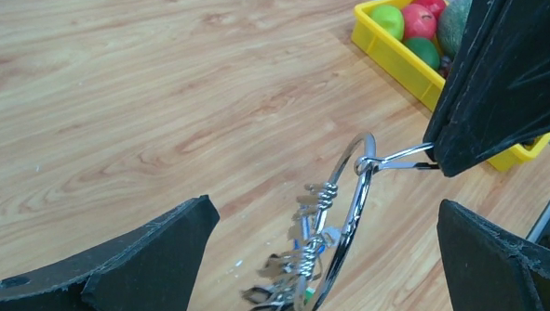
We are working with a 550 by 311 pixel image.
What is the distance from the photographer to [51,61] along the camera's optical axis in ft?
1.687

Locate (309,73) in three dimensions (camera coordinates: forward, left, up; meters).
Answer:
(0.621, -0.054, 0.126)

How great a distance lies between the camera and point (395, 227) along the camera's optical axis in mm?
478

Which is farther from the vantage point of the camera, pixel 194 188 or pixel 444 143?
pixel 194 188

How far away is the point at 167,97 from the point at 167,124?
46mm

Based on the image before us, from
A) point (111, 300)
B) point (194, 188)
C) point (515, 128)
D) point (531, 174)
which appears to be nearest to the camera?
point (111, 300)

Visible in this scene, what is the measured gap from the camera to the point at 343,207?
479 mm

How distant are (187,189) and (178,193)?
1.1cm

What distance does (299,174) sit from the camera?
0.496m

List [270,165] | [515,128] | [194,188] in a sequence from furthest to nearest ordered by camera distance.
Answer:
[270,165], [194,188], [515,128]

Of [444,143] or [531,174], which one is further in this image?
[531,174]

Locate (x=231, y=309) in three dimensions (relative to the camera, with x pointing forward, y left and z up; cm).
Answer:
(37.8, 4.0, -14.4)

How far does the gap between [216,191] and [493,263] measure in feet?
1.243

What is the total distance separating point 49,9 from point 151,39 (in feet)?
0.428

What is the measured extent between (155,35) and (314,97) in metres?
0.239

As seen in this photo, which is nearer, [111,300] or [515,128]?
[111,300]

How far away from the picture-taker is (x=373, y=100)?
2.027ft

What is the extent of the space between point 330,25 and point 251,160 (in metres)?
0.356

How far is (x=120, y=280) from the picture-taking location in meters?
0.091

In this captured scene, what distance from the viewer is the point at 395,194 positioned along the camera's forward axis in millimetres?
510

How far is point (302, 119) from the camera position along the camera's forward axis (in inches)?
21.87

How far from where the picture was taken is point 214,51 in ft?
1.958

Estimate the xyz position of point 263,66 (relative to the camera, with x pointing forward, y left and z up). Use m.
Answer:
(0.605, 0.015, 0.132)
